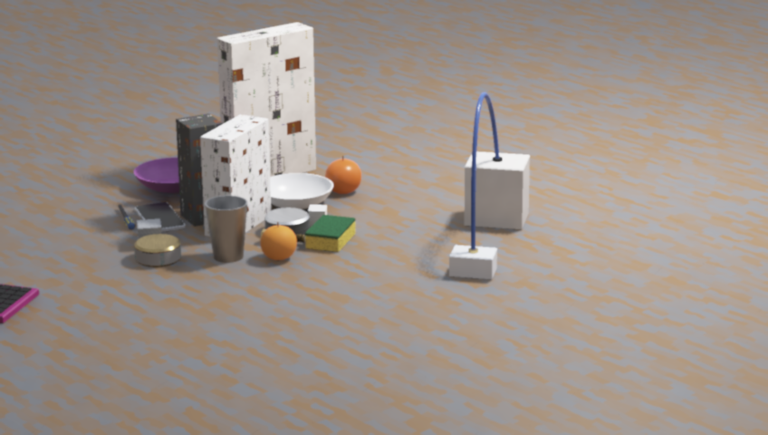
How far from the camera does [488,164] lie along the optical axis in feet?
11.715

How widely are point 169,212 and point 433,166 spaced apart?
1.951 ft

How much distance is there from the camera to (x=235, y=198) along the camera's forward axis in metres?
3.464

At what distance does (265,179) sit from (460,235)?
1.293 ft

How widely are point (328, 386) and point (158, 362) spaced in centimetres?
29.5

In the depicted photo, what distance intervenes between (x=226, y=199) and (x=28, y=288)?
1.338ft

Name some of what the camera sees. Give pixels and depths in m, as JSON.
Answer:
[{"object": "block", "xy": [316, 212], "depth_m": 3.600}, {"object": "sponge", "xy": [330, 233], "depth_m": 3.490}]

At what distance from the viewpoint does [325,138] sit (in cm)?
411.4

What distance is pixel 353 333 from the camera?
3.146 meters

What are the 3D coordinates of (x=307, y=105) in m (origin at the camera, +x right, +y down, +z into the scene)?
(-0.158, -0.230, 3.859)

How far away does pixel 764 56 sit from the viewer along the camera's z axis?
468.5cm

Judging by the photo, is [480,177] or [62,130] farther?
[62,130]

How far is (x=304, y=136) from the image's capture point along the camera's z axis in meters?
3.877

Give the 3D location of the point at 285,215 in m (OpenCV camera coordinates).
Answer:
(-0.187, -0.004, 3.573)

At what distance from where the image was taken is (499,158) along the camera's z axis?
358.9 cm

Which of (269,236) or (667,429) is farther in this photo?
(269,236)

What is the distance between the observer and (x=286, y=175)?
12.404 feet

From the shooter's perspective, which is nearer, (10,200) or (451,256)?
(451,256)
